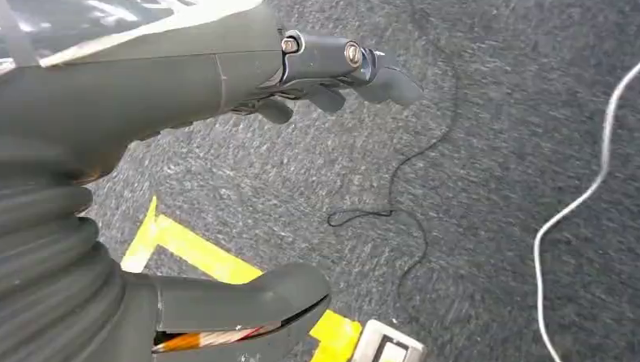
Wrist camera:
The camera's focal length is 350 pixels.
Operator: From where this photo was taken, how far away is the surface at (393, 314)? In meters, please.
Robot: 0.689 meters.
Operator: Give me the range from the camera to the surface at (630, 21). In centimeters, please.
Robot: 71.0 centimeters.
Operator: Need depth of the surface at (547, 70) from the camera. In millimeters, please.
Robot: 728 millimeters.
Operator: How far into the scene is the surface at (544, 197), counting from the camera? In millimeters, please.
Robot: 671 millimeters.
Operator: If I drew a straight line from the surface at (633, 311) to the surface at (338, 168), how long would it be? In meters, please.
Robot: 0.614 meters.
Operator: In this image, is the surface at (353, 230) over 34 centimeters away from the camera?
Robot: Yes.
